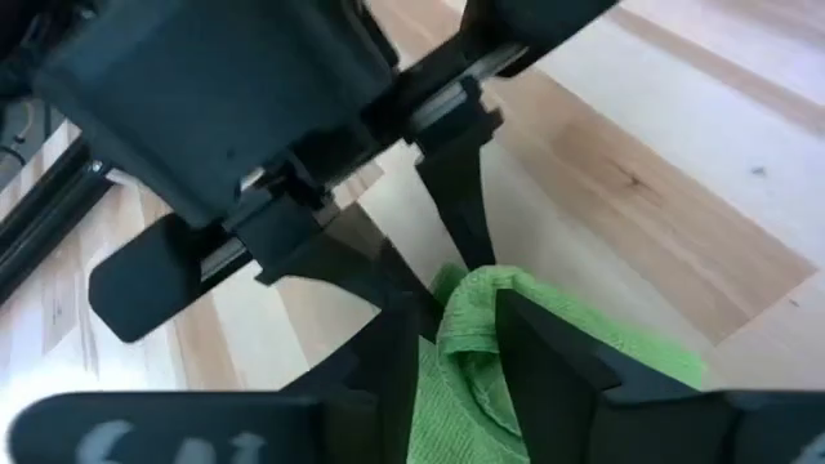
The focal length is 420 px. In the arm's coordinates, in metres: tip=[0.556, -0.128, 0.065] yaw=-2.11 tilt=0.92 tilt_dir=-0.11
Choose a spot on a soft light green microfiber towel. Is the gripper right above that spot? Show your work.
Soft light green microfiber towel: at (459, 360)
Spot straight below the gripper: (522, 349)
Gap right in the image: about -0.011 m
Gap up in the image: about -0.009 m
Image right, in the arm's axes = (cos(yaw), sin(yaw)) = (cos(-2.11), sin(-2.11)) = (-0.513, -0.858)
Image up, in the arm's axes = (-sin(yaw), cos(yaw)) = (0.858, -0.513)
Move = gap right * image right + gap up * image up = -0.011 * (-0.513, -0.858) + (-0.009) * (0.858, -0.513) = (-0.002, 0.014) m
New position = tip + move = (0.556, -0.128) + (-0.002, 0.014) = (0.554, -0.114) m
Distance to move = sqrt((-0.002)^2 + 0.014^2) = 0.014 m
Lined up (within 0.02 m)? 0.014 < 0.02, so yes
